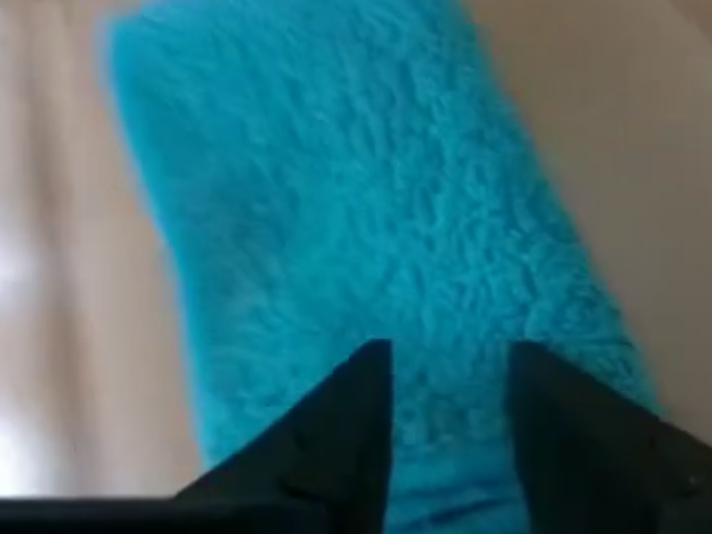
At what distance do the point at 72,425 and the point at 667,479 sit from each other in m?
0.169

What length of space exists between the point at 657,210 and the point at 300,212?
8.3cm

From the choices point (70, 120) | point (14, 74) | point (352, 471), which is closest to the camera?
point (352, 471)

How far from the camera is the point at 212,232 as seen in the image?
169 mm

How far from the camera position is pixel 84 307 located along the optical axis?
0.657 ft

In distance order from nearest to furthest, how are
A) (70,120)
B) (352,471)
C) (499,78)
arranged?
(352,471) < (499,78) < (70,120)

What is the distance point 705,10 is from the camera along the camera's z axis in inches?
5.59

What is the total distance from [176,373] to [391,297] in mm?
67

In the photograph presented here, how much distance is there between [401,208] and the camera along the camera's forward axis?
15.1cm

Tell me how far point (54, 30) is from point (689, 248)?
0.241m

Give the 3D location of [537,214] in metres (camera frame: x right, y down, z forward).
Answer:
(0.041, -0.012, 0.142)

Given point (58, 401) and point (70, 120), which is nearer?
point (58, 401)

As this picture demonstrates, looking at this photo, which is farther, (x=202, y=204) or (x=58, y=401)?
(x=58, y=401)

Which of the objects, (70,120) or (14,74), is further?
(14,74)

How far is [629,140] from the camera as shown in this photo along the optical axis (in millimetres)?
141

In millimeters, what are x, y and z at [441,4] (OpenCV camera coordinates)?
(23, -69, 167)

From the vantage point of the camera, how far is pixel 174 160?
177 mm

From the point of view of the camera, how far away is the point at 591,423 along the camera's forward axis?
0.238ft

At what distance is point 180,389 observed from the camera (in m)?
0.174

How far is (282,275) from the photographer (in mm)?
160

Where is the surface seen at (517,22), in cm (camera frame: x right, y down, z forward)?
(4.2, -6.3, 16.3)

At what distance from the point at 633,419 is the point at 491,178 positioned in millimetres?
83

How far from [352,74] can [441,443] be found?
3.69 inches
